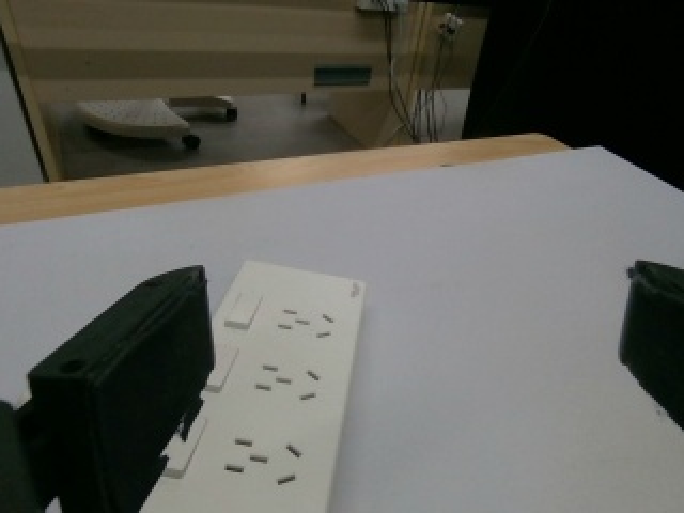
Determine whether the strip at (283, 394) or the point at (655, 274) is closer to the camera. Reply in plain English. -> For the strip at (283, 394) versus the point at (655, 274), closer to the camera is the point at (655, 274).
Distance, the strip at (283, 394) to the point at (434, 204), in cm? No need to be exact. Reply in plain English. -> The distance from the strip at (283, 394) to the point at (434, 204) is 28 centimeters.
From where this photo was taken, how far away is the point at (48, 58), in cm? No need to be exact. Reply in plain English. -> The picture puts the point at (48, 58) at a depth of 118 centimeters.
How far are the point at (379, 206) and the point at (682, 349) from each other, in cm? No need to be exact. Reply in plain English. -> In the real scene, the point at (379, 206) and the point at (682, 349) are separated by 38 centimeters, point to point.
